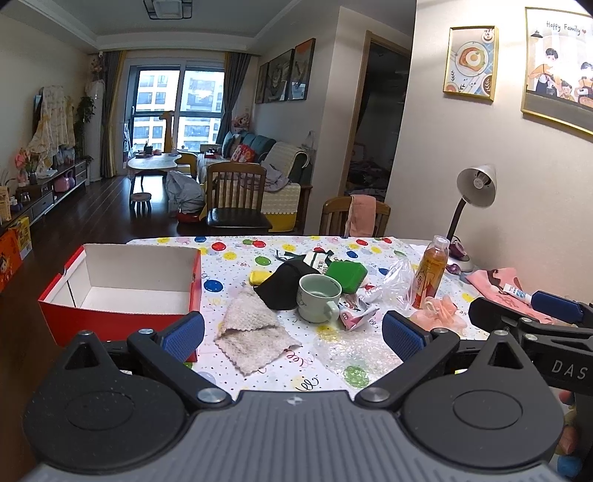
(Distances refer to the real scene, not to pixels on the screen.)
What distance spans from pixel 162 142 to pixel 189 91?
1.043 meters

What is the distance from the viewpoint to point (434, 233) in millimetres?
1208

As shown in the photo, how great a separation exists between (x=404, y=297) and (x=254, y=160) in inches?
113.34

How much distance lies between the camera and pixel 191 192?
2510mm

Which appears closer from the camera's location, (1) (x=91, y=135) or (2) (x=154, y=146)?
(1) (x=91, y=135)

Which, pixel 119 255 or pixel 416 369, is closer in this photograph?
pixel 416 369

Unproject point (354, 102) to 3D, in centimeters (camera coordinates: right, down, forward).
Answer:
(53.5, -127.7, 217.9)

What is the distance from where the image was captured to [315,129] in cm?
229.7

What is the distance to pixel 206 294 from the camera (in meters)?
0.579

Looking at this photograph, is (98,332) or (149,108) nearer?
(98,332)

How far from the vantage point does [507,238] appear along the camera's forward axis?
844 millimetres

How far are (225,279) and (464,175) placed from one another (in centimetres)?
75.4

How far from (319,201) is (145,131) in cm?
376.9

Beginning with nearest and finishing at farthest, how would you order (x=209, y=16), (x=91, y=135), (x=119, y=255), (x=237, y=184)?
1. (x=119, y=255)
2. (x=237, y=184)
3. (x=209, y=16)
4. (x=91, y=135)

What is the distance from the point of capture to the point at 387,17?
172.8 centimetres

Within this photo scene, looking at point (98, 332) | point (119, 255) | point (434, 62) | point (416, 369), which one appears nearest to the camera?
point (416, 369)

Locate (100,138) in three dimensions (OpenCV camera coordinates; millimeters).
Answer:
(-3211, -1803, 3546)

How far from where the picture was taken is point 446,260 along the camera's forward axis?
58.6cm

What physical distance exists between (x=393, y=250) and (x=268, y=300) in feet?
1.816

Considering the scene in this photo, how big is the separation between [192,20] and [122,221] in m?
2.858

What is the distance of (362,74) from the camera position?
207.1cm

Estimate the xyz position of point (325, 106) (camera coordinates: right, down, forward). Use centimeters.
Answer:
(26.5, -119.1, 213.0)

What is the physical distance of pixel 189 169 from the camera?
13.781ft
